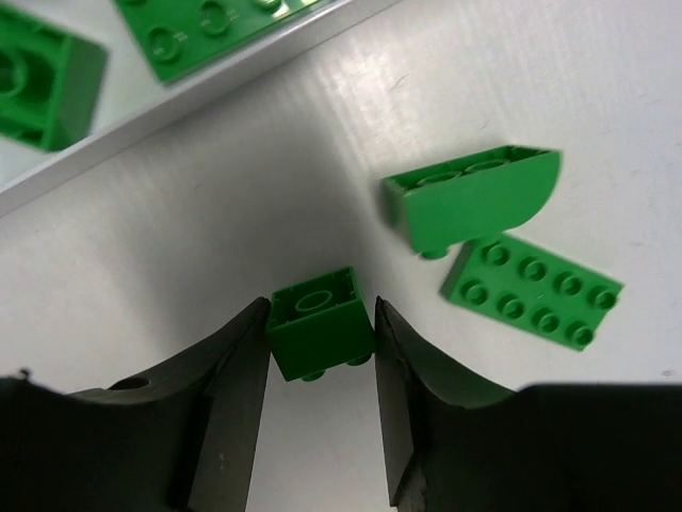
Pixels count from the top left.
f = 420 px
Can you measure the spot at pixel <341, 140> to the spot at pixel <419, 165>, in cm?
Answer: About 2.9 cm, straight-line.
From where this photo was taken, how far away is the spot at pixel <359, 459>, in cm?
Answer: Looks like 18.5 cm.
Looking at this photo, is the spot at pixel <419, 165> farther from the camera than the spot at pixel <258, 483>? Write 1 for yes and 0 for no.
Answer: 0
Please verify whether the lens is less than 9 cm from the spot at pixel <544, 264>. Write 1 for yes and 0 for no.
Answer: 0
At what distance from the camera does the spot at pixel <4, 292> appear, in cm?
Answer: 14.7 cm, roughly.
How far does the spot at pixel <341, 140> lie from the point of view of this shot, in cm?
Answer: The camera is 14.1 cm from the spot at pixel <341, 140>.
